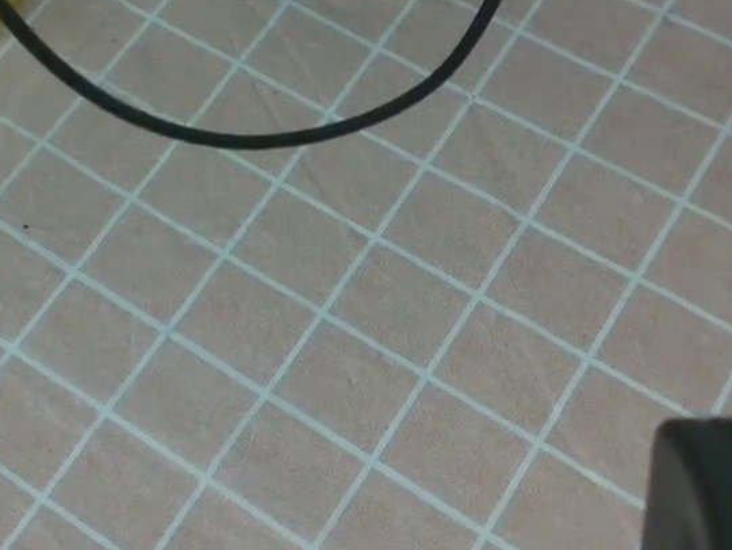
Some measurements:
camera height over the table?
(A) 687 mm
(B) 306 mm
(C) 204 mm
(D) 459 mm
(D)
